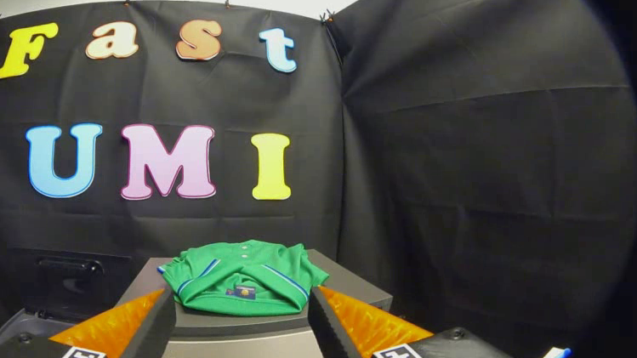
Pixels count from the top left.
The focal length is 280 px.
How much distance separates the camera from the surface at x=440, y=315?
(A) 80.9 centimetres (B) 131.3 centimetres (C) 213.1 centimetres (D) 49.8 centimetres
A
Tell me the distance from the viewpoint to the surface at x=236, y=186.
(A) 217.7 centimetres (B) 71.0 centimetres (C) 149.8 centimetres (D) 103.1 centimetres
D
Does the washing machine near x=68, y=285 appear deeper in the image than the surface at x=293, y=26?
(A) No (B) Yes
A
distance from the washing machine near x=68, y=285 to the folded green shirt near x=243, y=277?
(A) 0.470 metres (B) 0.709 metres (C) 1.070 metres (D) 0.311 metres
A
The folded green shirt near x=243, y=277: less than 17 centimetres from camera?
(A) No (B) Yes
A
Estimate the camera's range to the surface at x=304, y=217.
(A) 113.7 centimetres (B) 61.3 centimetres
A
